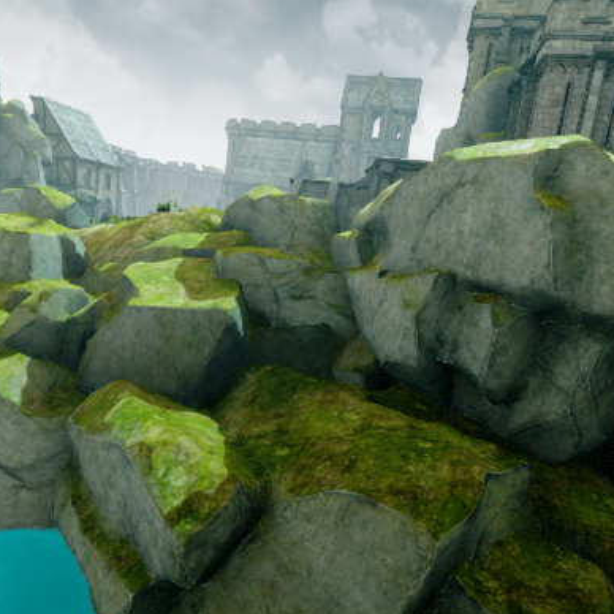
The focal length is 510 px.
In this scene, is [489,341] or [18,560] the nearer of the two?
[489,341]

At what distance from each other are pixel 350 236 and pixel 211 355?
599 cm

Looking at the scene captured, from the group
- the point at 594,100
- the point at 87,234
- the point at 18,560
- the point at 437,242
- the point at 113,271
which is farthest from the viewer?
the point at 87,234

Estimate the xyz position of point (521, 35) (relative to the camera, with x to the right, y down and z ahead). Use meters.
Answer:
(13.21, -16.61, 32.76)

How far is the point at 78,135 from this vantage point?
195 feet

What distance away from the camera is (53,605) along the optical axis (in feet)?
41.1

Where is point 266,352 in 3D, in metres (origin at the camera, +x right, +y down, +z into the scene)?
(-1.23, 1.41, 15.21)

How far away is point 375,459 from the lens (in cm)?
939

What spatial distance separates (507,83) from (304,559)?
94.4 feet

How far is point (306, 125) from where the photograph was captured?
7370 centimetres

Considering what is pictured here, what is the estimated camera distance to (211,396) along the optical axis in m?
14.2

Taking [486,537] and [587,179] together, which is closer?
[486,537]

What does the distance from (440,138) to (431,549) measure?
29.8m

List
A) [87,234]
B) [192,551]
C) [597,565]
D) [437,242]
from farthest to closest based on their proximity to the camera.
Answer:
[87,234] → [437,242] → [597,565] → [192,551]

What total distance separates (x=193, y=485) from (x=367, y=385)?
5.89 m

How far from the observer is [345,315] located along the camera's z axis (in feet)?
50.3

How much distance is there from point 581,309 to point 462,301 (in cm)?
243

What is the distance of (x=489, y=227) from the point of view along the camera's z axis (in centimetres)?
1095

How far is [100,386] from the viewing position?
571 inches

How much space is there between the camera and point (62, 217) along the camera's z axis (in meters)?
26.2

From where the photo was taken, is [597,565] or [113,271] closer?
[597,565]

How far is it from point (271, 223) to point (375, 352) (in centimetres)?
694

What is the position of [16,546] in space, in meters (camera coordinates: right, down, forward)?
(-8.22, 6.81, 13.74)
